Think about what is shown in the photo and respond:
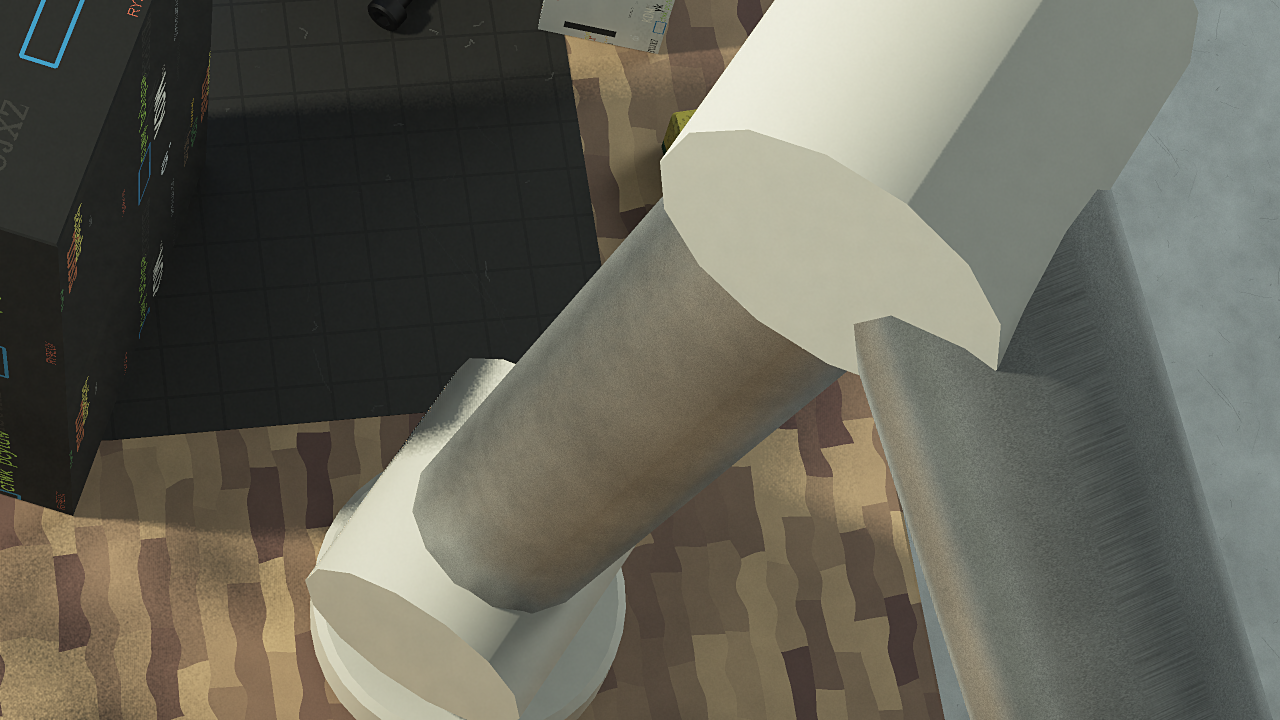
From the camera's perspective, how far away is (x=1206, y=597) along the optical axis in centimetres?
88.0

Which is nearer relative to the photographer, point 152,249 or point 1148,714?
point 1148,714

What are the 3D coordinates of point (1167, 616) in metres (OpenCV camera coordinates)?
(0.146, 0.071, 0.870)

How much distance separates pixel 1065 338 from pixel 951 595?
0.275 ft

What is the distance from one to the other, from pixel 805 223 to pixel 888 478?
66.6cm

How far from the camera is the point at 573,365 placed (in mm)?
1079

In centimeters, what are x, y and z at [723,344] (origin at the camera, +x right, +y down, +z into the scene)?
(2.6, -0.5, 97.4)

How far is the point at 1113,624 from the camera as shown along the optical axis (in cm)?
86.5

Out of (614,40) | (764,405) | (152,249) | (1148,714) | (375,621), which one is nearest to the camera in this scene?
(1148,714)

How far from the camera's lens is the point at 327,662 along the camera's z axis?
140.0 centimetres

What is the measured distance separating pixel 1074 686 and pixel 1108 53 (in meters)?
0.17

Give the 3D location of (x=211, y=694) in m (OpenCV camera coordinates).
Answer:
(-0.193, 0.150, 1.413)

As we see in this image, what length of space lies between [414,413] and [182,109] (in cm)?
19.2

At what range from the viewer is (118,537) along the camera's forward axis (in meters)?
1.44

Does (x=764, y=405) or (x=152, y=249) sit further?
(x=152, y=249)

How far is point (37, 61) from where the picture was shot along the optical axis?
47.06 inches

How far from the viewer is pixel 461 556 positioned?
126.1cm

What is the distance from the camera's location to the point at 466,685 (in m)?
1.32

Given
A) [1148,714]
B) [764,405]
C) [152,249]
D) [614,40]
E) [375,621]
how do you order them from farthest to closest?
[614,40], [152,249], [375,621], [764,405], [1148,714]

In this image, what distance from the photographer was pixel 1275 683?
7.283ft

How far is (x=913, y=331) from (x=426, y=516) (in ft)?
1.50

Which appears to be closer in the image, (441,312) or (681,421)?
(681,421)

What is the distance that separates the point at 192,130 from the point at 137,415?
0.446ft
